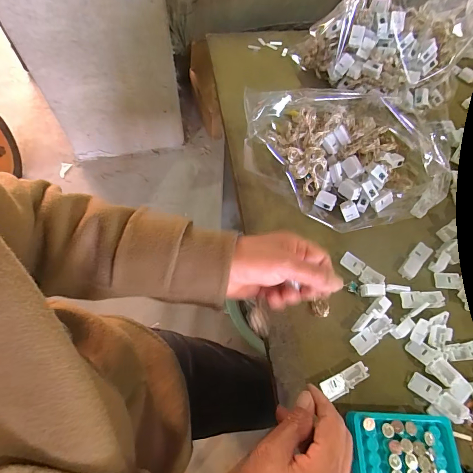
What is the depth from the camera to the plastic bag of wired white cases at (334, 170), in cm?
42.2
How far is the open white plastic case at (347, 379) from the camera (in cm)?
32.8
